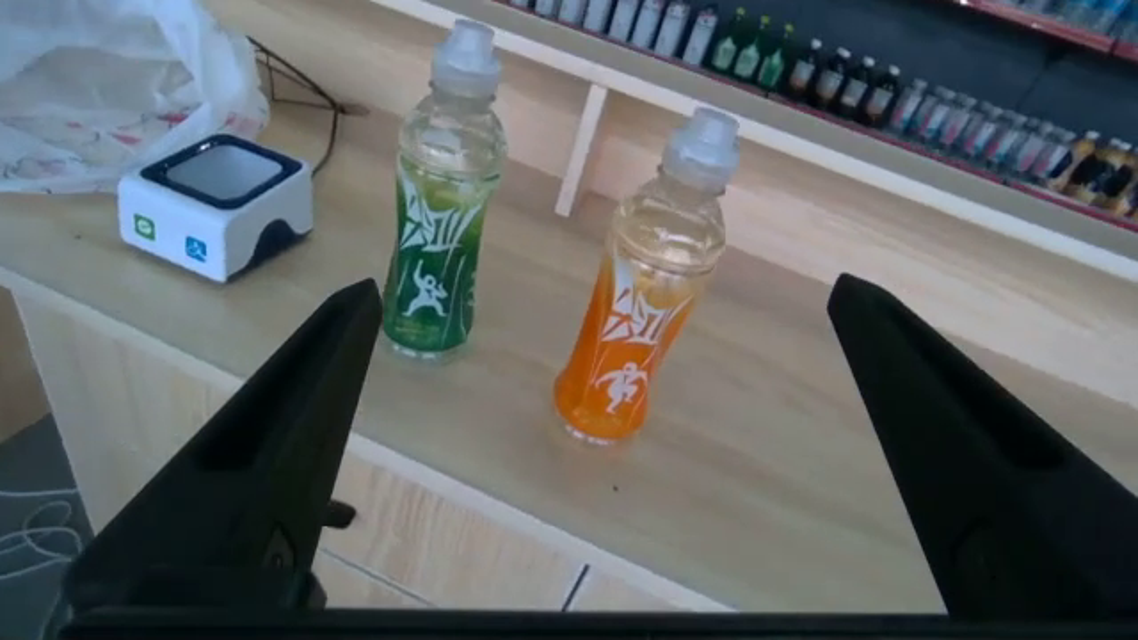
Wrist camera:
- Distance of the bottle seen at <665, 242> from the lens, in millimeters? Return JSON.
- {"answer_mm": 317}
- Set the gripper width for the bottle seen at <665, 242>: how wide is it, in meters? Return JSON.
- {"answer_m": 0.058}
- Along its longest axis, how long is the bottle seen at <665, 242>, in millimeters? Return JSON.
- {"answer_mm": 226}
